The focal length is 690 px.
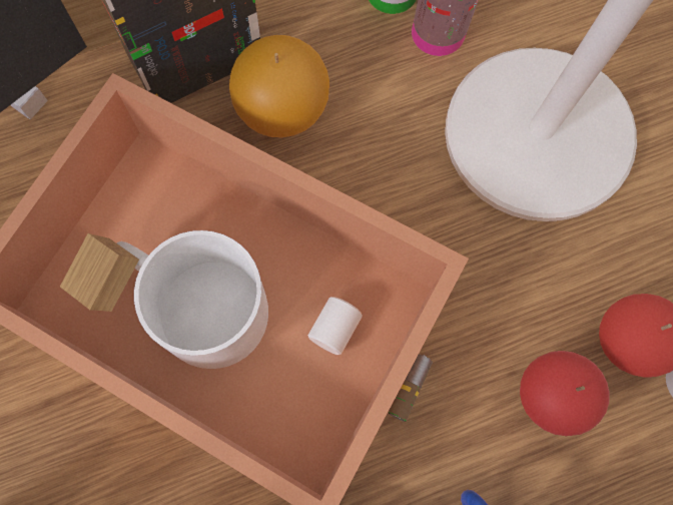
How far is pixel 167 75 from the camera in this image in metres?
0.56

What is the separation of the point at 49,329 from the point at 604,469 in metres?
0.43

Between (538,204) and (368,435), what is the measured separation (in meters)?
0.24

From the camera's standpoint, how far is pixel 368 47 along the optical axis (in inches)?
24.23

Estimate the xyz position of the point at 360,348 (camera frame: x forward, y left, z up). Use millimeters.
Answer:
(537, -18, -74)

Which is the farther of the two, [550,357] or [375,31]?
[375,31]

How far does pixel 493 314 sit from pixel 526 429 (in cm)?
8.9

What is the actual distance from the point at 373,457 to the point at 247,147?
24.8 centimetres

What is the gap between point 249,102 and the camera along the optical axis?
53.1 cm

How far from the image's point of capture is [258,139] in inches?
23.14

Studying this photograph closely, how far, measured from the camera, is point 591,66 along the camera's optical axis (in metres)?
0.47

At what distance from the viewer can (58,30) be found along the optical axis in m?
0.48

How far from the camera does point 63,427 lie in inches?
20.30

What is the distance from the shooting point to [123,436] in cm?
51.5

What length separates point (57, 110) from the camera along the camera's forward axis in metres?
0.59

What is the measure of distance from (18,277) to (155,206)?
12.0 cm

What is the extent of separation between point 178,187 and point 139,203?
0.115ft

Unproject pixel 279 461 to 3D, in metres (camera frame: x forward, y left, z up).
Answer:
(0.511, 0.042, -0.155)

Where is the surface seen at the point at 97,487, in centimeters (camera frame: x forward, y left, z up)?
(50.4, 17.8, -17.5)
